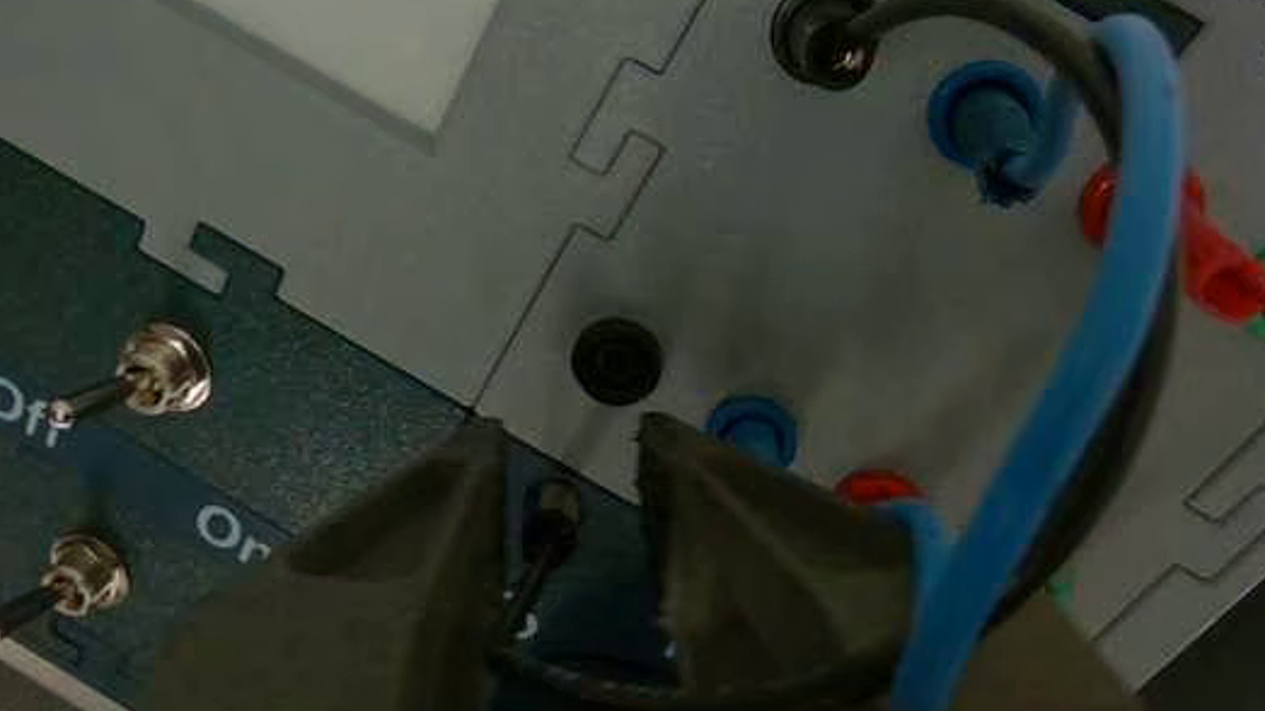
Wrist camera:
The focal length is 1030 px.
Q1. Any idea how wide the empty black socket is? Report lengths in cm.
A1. 1.4 centimetres

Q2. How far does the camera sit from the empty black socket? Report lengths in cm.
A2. 15.6 centimetres

